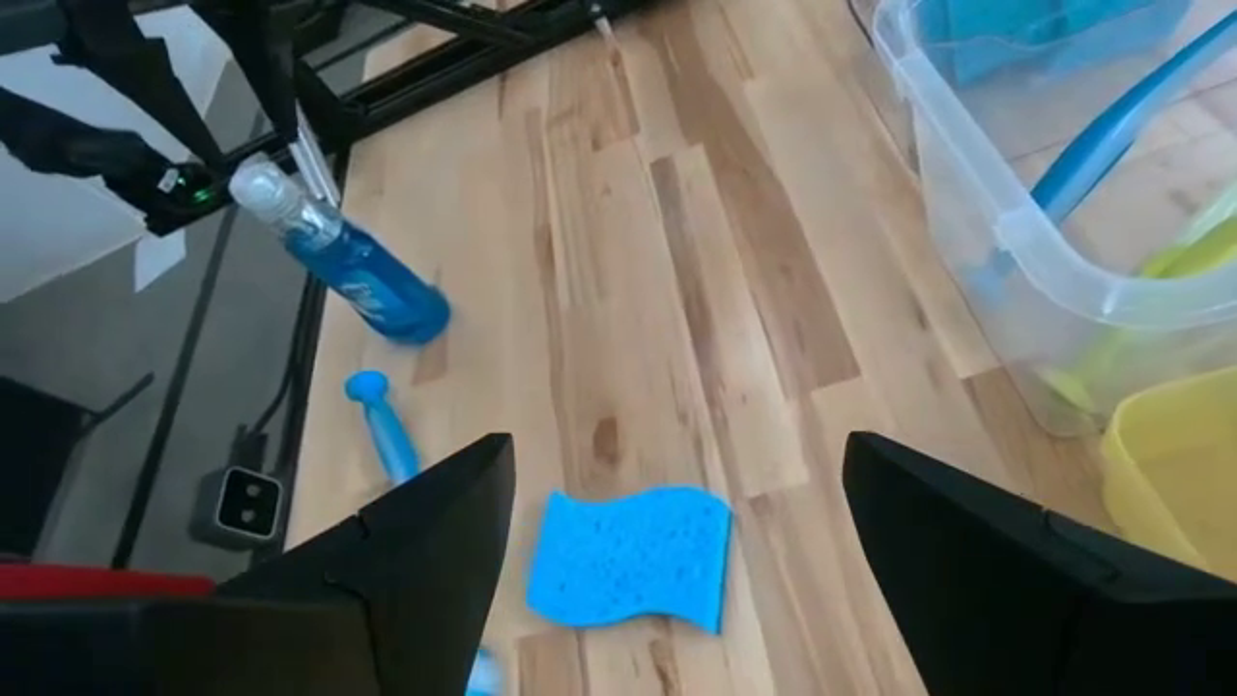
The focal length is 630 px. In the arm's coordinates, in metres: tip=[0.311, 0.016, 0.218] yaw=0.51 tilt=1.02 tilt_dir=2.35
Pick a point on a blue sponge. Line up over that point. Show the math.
Blue sponge: at (632, 559)
Spot straight below the gripper: (855, 653)
Error right in the picture: about -0.099 m
Error up in the picture: about 0.048 m
Picture right, in the arm's axes = (cos(yaw), sin(yaw)) = (cos(0.51), sin(0.51)) = (0.873, 0.488)
Picture up, in the arm's axes = (-sin(yaw), cos(yaw)) = (-0.488, 0.873)
Move = error right * picture right + error up * picture up = -0.099 * (0.873, 0.488) + 0.048 * (-0.488, 0.873) = (-0.110, -0.006) m
New position = tip + move = (0.311, 0.016) + (-0.110, -0.006) = (0.201, 0.010) m
Distance to move = sqrt((-0.110)^2 + (-0.006)^2) = 0.110 m
Lined up to begin with (within 0.02 m)? 0.110 >= 0.02, so no
